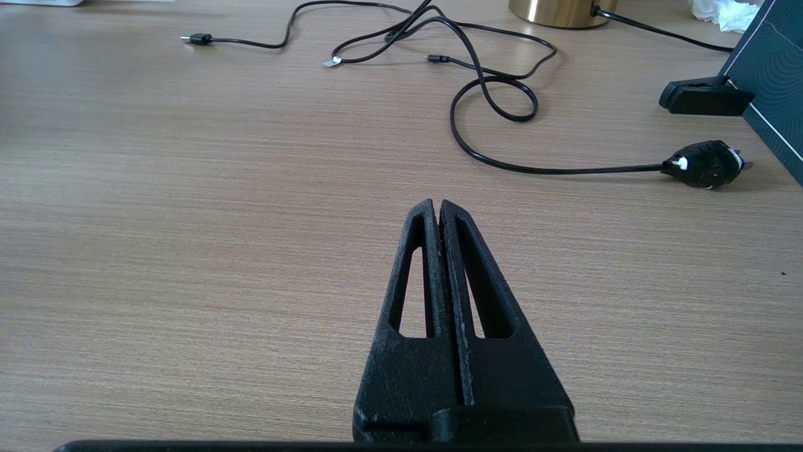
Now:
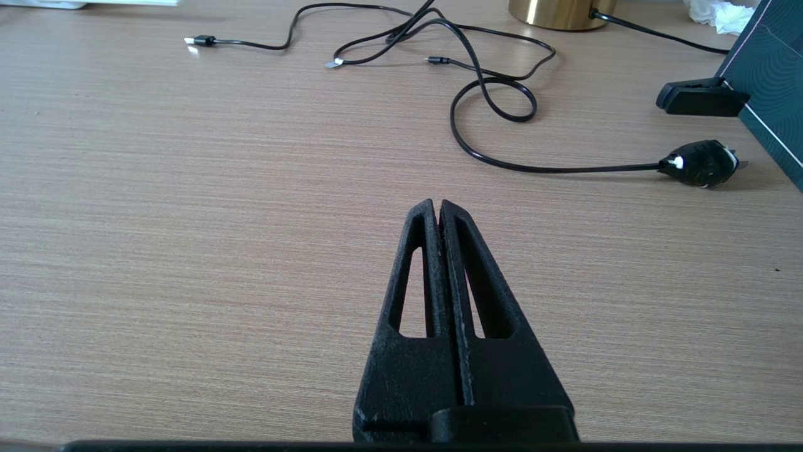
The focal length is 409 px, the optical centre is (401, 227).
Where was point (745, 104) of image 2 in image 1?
[750, 103]
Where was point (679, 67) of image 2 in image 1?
[682, 65]
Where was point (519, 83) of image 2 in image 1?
[520, 82]
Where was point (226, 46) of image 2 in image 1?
[222, 44]
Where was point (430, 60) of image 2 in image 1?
[430, 59]
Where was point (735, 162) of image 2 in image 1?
[740, 162]
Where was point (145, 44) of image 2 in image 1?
[141, 42]
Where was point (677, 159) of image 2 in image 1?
[681, 160]
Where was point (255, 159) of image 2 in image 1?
[251, 160]
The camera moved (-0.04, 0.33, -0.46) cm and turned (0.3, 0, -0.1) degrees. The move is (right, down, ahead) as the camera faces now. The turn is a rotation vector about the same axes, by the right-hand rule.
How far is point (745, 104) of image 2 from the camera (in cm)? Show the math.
In image 1: (750, 103)
Lens distortion: small
Corrected for the turn = (750, 103) rotated by (-0.3, 0, 0.1) degrees = (750, 106)
Shift in x = 750 - 745 = 5 px, too small to triangulate
Estimated depth ≈ 33.3 cm
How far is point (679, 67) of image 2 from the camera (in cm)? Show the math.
In image 1: (682, 65)
Lens distortion: small
Corrected for the turn = (682, 65) rotated by (-0.3, 0, 0.1) degrees = (682, 68)
Shift in x = 682 - 679 = 3 px, too small to triangulate
Estimated depth ≈ 40.0 cm
